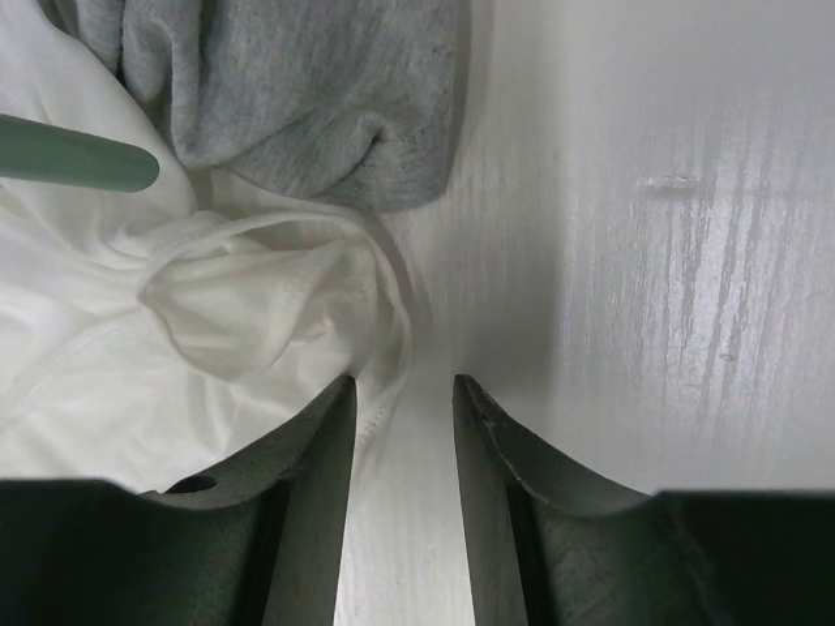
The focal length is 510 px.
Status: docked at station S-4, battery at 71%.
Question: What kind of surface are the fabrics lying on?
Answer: A smooth, pale, slightly shiny surface

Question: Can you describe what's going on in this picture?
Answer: A dark two-fingered gripper is held open over a crumpled white cloth on a pale, slightly shiny surface. A folded grey cloth lies near the top, and the rounded end of a green object pokes in from the left.

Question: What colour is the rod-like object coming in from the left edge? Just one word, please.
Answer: Green

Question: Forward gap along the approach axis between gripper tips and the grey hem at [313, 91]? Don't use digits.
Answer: four centimetres

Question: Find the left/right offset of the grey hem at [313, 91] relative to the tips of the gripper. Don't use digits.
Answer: two centimetres to the left

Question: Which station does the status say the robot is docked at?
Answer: Station S-4

